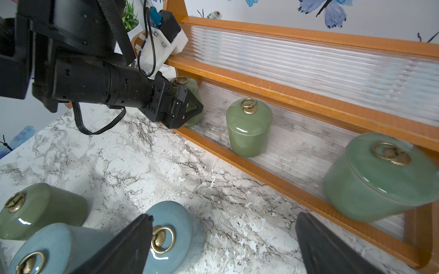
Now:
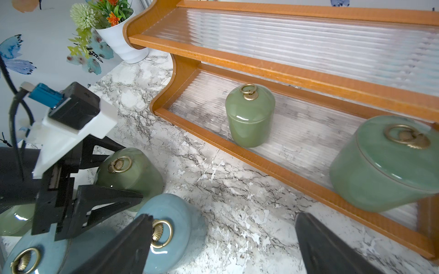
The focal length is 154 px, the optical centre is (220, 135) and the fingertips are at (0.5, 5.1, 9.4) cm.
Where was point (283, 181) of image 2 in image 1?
[280, 191]
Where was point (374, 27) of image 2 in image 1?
[362, 53]
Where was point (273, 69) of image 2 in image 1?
[271, 88]
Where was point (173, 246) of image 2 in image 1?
[174, 252]
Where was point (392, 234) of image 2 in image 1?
[380, 244]
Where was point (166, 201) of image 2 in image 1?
[167, 207]
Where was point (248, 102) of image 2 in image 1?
[248, 115]
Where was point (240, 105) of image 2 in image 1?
[240, 117]
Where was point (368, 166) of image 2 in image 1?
[357, 180]
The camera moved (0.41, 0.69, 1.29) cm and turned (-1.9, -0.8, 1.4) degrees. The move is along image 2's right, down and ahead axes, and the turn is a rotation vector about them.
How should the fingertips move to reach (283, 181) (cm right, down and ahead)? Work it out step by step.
Same point in image 1: (280, 191)
Lens distortion: small
Corrected for the turn = (280, 191) rotated by (1.9, 0.8, -1.4) degrees = (283, 184)
Disparity in y = 184 - 181 = 3 px, too small to triangulate
Depth ≈ 23.4 cm
Right of the camera ≈ 9.6 cm
Down from the camera ≈ 6.5 cm
From the fingertips = (right, down, depth) - fingertips = (9.6, 6.5, 23.4) - (0.5, 5.1, 9.4) = (9.1, 1.4, 14.0) cm
Would the fingertips close on that exact spot? no
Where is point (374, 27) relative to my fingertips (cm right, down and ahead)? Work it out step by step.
Same point in image 1: (362, 53)
Lens distortion: small, but non-square pixels can throw off triangulation
Depth ≈ 17.5 cm
Right of the camera ≈ 17.6 cm
Down from the camera ≈ -11.5 cm
From the fingertips = (right, down, depth) - fingertips = (17.6, -11.5, 17.5) - (0.5, 5.1, 9.4) = (17.1, -16.6, 8.1) cm
Would the fingertips close on that exact spot? no
